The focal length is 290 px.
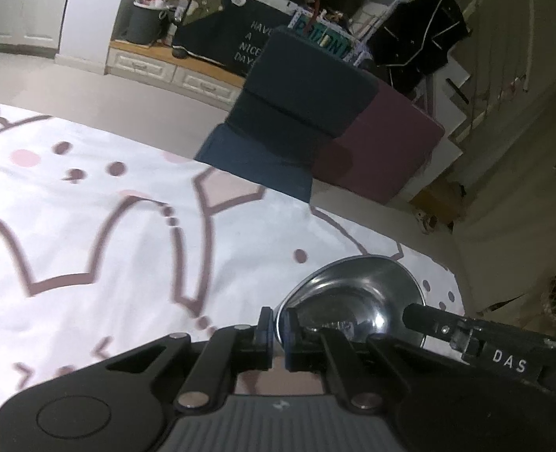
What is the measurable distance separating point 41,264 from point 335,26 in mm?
1833

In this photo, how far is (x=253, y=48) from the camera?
160.9 centimetres

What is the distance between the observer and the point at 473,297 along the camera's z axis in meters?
2.204

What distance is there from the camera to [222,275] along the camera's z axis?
0.318 meters

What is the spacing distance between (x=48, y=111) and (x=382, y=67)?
198.2cm

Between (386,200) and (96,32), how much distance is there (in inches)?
97.03

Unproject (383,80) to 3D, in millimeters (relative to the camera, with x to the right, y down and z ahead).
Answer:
(658, -932, 1618)

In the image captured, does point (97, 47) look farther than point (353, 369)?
Yes

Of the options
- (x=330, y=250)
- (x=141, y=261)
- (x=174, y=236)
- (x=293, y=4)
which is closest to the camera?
(x=141, y=261)

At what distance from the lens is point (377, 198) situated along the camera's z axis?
2183 mm

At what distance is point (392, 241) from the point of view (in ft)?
1.700

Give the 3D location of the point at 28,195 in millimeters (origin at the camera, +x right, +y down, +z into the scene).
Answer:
(-287, -42, 247)

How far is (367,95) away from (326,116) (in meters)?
0.167

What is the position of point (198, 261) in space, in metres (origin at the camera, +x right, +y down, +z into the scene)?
(-0.088, 0.038, 0.313)

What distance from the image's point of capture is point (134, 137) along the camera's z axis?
138.9 cm

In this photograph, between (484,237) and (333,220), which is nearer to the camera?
(333,220)

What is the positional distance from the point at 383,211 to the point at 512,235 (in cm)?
132.4

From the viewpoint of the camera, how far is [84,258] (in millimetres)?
249

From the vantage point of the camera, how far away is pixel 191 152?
4.977 ft

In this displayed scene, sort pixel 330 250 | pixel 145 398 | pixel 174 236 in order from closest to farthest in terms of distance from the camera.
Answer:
1. pixel 145 398
2. pixel 174 236
3. pixel 330 250

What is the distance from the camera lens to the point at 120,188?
31.6 cm

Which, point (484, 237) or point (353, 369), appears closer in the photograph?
point (353, 369)

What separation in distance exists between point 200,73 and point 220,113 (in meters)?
0.311
